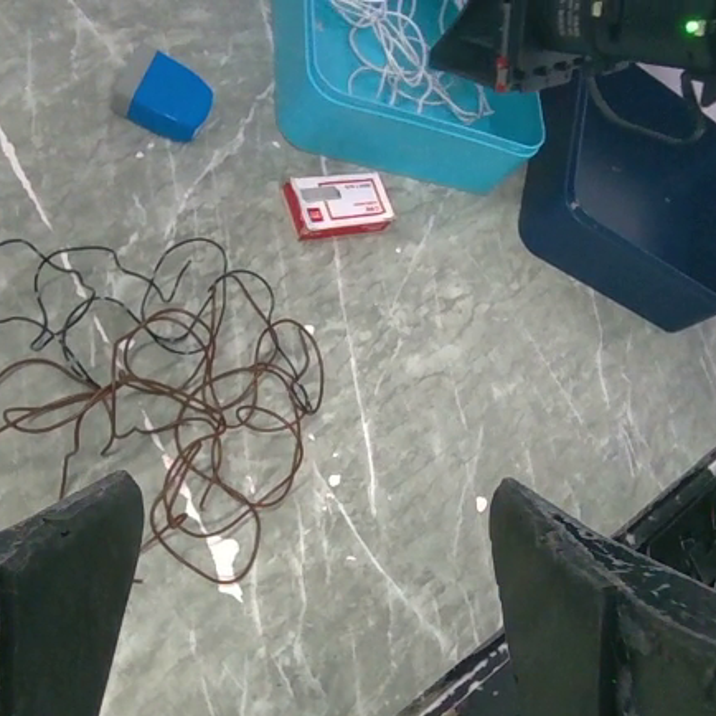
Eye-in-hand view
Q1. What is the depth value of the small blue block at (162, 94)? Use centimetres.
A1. The depth is 42.0 cm.

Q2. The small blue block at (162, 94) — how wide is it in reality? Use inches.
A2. 2.4 in wide.

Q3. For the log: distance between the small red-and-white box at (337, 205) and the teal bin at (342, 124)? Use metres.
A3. Roughly 0.051 m in a straight line.

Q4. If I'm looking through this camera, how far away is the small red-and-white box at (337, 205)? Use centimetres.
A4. Around 46.3 cm.

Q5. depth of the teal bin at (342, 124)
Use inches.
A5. Roughly 18.0 in from the viewpoint.

